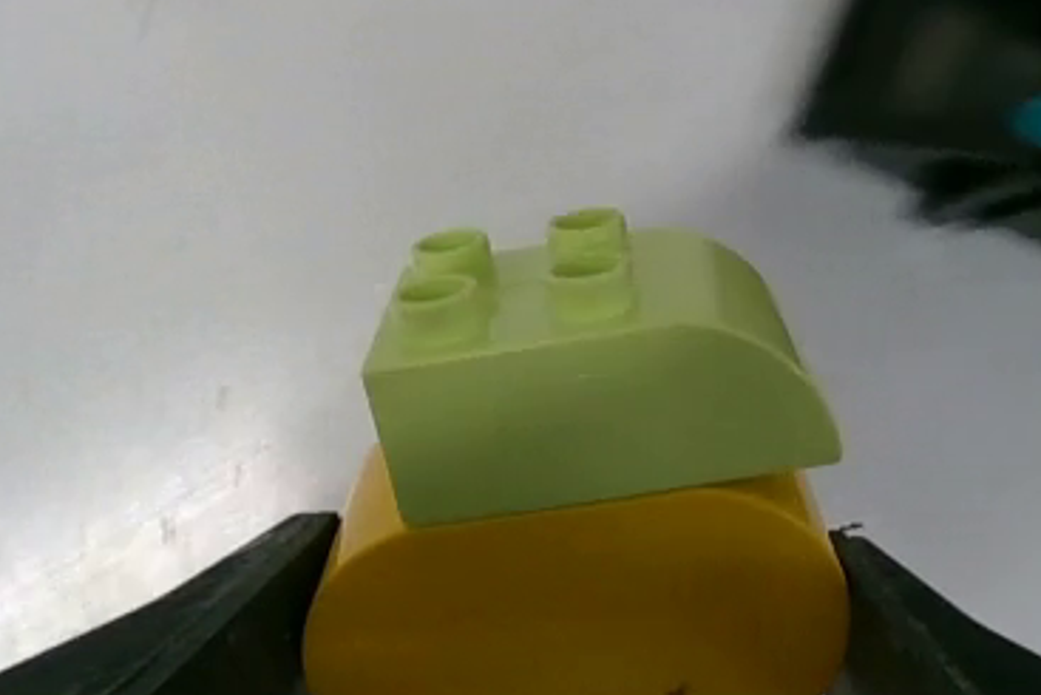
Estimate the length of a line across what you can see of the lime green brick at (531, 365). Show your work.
Actual span ≈ 4.5 cm
Endpoints: (367, 390), (782, 327)
Apparent span = √((782 - 367)² + (390 - 327)²) = 420 px
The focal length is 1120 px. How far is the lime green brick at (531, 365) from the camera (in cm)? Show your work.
Depth = focal length × actual span / apparent span = 1120 × 4.5 / 420 = 12.0 cm
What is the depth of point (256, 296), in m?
0.32
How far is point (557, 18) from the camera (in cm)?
33.6
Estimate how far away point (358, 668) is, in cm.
12.8
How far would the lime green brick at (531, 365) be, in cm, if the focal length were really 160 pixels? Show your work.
Depth = focal length × actual span / apparent span = 160 × 4.5 / 420 = 1.7 cm
